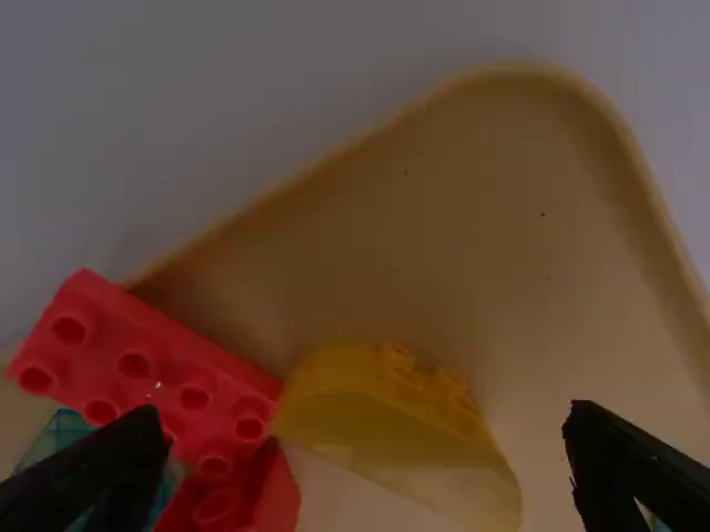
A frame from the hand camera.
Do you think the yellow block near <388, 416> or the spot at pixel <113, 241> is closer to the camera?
the yellow block near <388, 416>
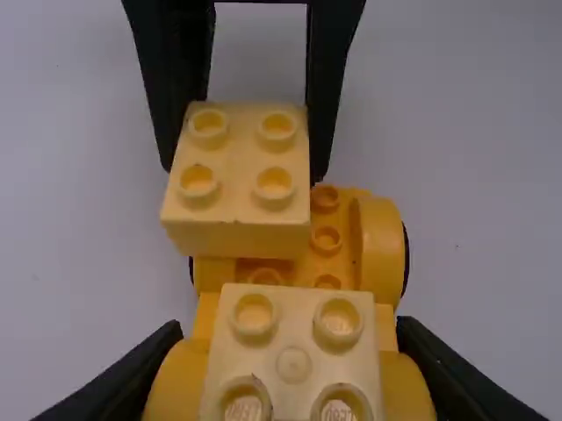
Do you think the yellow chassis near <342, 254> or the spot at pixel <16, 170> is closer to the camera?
the yellow chassis near <342, 254>
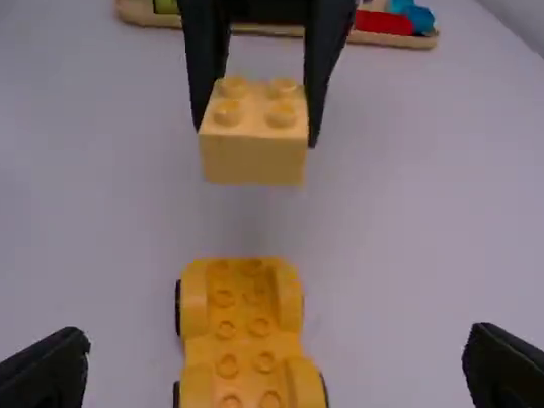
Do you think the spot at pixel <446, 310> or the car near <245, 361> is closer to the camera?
the car near <245, 361>
